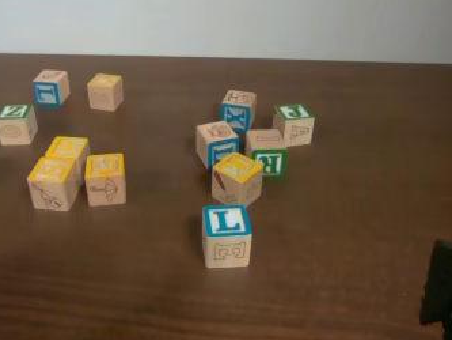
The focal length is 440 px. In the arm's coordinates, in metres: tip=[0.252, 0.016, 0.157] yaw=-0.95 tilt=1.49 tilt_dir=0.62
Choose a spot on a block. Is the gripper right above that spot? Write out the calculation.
Block: at (227, 229)
Where the gripper would land: below the picture
Gap right in the picture ≈ 0.030 m
Gap up in the picture ≈ 0.154 m
Picture right, in the arm's axes = (cos(yaw), sin(yaw)) = (cos(-0.95), sin(-0.95)) = (0.582, -0.813)
Picture up, in the arm's axes = (-sin(yaw), cos(yaw)) = (0.813, 0.582)
Move = gap right × picture right + gap up × picture up = 0.030 × (0.582, -0.813) + 0.154 × (0.813, 0.582) = (0.143, 0.065) m
Goal = tip + move = (0.252, 0.016) + (0.143, 0.065) = (0.395, 0.081) m
Length of the move = √(0.143² + 0.065²) = 0.157 m
Lined up (within 0.02 m)? 0.157 ≥ 0.02, so no
